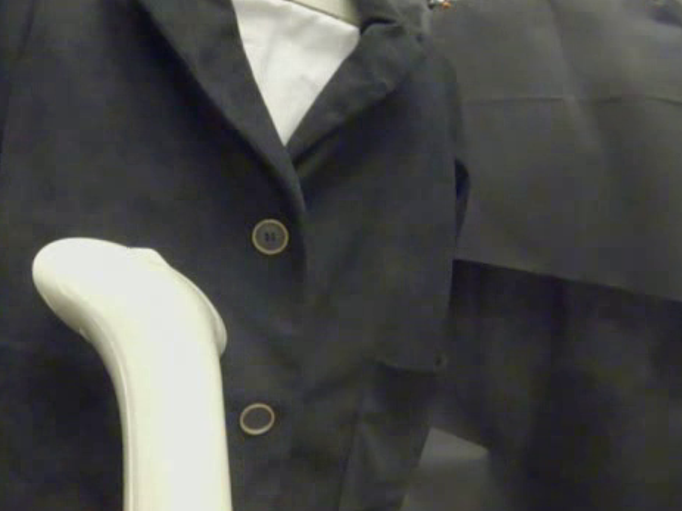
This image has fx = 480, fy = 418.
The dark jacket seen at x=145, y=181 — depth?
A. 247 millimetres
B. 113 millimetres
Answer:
A
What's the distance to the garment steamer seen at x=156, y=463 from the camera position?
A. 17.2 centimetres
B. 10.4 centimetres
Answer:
B
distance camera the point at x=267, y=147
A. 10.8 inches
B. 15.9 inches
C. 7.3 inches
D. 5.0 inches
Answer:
A
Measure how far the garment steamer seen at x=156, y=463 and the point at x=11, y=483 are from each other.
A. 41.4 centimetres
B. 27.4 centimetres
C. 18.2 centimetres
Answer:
C
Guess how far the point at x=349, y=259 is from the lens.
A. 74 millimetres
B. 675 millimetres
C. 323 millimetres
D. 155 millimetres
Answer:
C
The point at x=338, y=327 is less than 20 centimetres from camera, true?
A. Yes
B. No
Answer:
B
